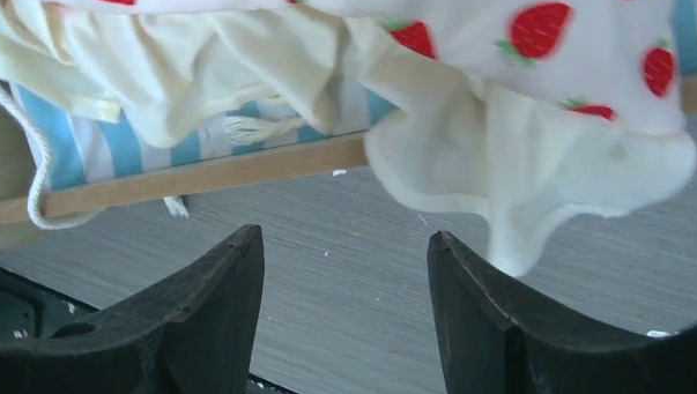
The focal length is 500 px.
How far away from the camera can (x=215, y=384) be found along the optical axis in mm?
96

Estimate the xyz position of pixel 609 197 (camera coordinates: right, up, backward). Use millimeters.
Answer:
(99, 0, -187)

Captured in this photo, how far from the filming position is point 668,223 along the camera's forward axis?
29.1 centimetres

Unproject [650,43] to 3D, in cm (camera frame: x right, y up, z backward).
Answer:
(8.9, 4.5, -14.4)

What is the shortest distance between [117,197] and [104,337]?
0.206 m

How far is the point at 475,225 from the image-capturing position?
0.328 metres

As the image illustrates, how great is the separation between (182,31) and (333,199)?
6.93 inches

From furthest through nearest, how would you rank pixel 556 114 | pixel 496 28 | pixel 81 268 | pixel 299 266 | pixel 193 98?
pixel 81 268, pixel 299 266, pixel 193 98, pixel 556 114, pixel 496 28

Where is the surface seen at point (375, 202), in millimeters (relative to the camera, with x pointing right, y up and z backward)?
(18, -4, -345)

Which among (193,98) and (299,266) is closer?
(193,98)

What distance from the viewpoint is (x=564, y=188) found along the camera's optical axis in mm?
192

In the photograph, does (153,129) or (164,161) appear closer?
(153,129)

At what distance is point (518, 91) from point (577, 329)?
0.097m

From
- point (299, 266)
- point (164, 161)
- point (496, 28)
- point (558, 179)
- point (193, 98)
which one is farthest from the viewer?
point (299, 266)

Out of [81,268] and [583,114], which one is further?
[81,268]

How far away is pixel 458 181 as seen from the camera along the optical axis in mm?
192

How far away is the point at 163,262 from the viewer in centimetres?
41.8

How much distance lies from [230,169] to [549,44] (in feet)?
0.496

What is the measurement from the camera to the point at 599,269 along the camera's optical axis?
311 mm

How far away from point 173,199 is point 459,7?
0.994 ft

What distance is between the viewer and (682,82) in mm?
167

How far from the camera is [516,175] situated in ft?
0.598
